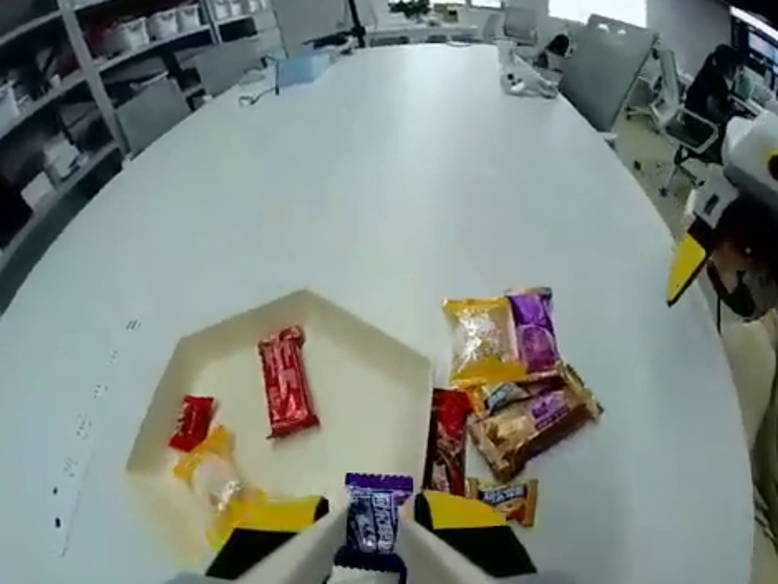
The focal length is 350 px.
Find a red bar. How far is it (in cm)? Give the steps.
Pixel: (284, 382)
Edges: (265, 385), (306, 378)
Size in the image = sqrt((306 - 265)**2 + (385 - 378)**2) = 42 px
Real size ~ 2.8 cm
Depth = focal length * real size / size in the image = 350 * 2.8 / 42 = 23.3 cm
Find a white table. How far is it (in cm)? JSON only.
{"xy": [327, 158], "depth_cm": 45.0}
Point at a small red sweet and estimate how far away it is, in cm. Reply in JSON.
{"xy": [191, 423], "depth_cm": 22.0}
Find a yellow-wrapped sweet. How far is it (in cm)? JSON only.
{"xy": [214, 476], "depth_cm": 18.8}
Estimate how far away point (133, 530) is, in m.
0.191
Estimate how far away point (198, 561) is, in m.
0.161
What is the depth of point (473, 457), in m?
0.196
